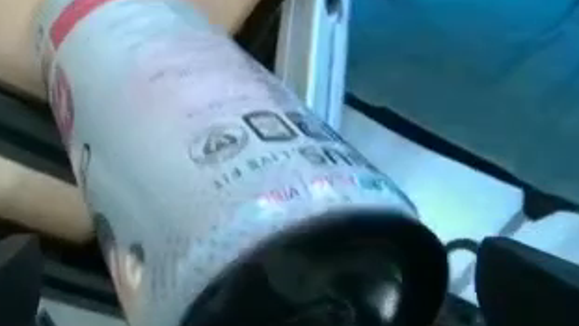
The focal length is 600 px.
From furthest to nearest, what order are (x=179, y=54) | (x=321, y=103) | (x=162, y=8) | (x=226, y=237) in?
(x=321, y=103)
(x=162, y=8)
(x=179, y=54)
(x=226, y=237)

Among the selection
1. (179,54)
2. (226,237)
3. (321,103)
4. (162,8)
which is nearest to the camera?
(226,237)

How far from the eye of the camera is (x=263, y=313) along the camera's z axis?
0.101 meters

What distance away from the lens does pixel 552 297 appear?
0.091m

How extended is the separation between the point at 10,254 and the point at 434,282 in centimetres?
7.3

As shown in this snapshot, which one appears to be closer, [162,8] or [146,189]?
[146,189]

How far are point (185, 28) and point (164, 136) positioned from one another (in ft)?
0.157

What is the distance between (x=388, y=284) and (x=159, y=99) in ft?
0.190

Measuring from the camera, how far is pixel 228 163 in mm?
104

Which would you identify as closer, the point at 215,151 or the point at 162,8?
the point at 215,151

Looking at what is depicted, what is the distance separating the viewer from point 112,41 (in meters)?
0.151

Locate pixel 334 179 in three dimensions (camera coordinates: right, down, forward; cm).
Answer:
(0.7, 0.3, 10.0)

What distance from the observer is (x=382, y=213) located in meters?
0.099

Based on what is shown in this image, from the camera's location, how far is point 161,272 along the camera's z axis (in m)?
0.098

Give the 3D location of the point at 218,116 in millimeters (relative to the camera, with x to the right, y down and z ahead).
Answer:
(-14, -9, 115)

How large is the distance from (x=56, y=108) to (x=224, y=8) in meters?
0.101

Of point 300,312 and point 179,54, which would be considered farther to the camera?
point 179,54

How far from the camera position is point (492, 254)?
0.345 ft

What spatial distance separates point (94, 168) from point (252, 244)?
53 mm

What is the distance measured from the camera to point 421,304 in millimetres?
116

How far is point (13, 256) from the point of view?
0.088 metres

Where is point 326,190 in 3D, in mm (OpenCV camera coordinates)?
(5, 4, 97)
